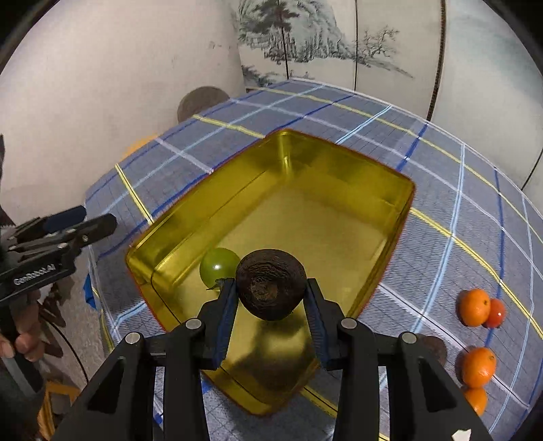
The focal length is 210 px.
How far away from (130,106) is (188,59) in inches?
21.61

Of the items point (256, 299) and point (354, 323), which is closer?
point (354, 323)

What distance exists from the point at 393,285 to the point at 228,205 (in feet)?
0.640

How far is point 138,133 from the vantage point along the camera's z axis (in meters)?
1.197

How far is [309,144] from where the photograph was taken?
233 millimetres

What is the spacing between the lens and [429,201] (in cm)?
21.3

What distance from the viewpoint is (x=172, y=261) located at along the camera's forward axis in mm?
202

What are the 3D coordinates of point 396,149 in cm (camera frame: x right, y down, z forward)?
(21.0, -13.4, 28.0)

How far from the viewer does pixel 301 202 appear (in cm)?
23.0

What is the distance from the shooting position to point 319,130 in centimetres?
32.5

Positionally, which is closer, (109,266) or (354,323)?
(354,323)

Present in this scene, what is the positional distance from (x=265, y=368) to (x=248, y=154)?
213 mm

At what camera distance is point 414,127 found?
0.329 meters

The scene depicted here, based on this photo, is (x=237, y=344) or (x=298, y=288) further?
(x=237, y=344)

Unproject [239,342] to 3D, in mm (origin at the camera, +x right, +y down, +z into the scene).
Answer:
(-25, 92, 153)

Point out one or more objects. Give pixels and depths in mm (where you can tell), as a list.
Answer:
- blue plaid tablecloth (441,217): 196 mm
- small red tomato (496,313)
- orange (474,307)
- gold tin (390,190): 197 mm

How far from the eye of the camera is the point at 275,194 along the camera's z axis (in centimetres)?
24.1

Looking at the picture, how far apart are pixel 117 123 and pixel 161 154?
1.261 meters
